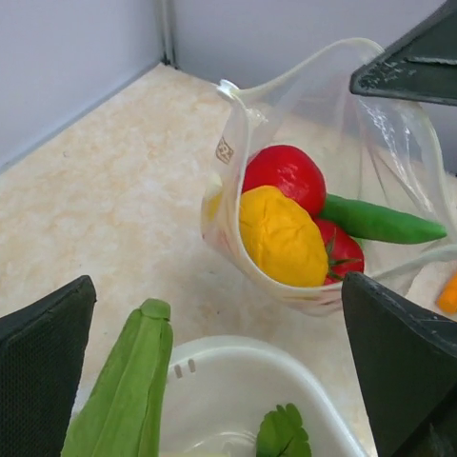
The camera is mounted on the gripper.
Which way, right or left in the camera's view, would the yellow lemon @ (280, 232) move if kicked on the side turned toward the long green pod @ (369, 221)?
left

Gripper's trailing side when heading for the long green pod, camera view: right or left?
left

